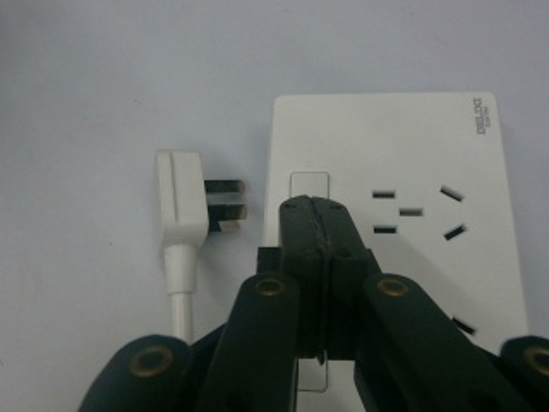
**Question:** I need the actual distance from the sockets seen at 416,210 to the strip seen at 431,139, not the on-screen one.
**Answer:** 0.027 meters

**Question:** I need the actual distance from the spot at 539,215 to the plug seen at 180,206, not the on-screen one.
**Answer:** 0.137 meters

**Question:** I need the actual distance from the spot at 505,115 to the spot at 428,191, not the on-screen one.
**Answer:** 0.064 meters

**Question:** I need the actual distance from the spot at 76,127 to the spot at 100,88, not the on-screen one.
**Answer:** 0.024 meters

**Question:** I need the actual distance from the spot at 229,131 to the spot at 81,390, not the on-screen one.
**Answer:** 0.124 meters

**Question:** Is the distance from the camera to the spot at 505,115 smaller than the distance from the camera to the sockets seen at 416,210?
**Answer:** no

